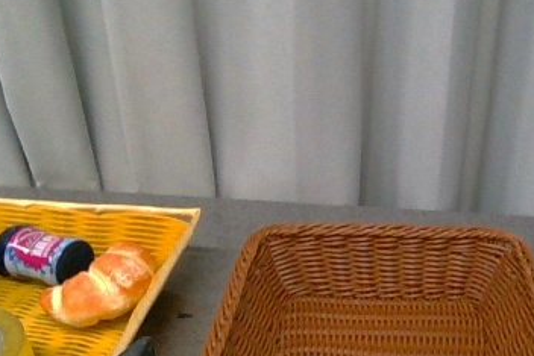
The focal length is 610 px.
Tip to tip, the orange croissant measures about 0.09 m.
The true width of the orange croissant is 0.05 m.
